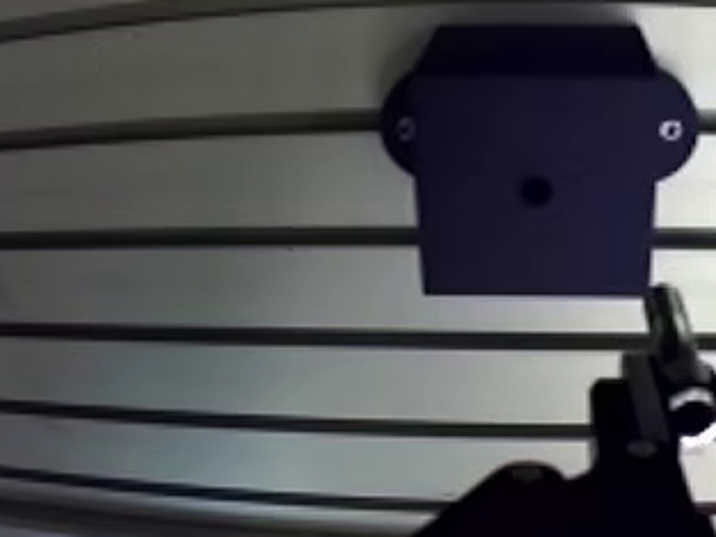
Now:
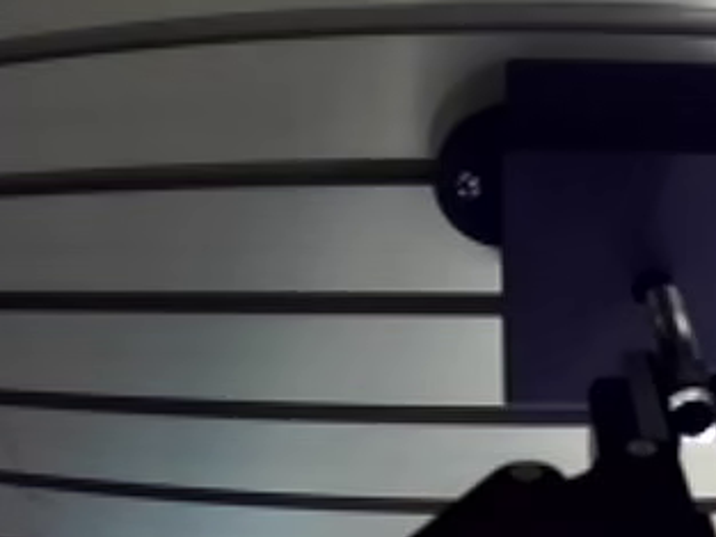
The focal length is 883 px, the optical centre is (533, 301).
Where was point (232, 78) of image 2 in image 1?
[222, 46]
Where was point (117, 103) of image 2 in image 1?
[131, 68]
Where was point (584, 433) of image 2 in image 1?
[521, 355]
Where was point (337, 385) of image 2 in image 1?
[309, 310]
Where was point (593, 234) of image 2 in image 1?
[487, 145]
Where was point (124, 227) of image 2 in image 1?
[134, 172]
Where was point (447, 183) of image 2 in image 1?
[389, 129]
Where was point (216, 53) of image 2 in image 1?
[210, 25]
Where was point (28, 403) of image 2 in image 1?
[47, 335]
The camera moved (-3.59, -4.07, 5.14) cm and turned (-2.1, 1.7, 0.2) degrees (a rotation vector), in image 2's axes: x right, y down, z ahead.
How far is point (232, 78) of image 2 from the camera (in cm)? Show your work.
Match in image 1: (222, 46)
Lens distortion: too large to triangulate
Depth ≈ 25.8 cm
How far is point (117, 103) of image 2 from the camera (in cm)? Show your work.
Match in image 1: (131, 68)
Lens distortion: too large to triangulate
Depth ≈ 26.1 cm
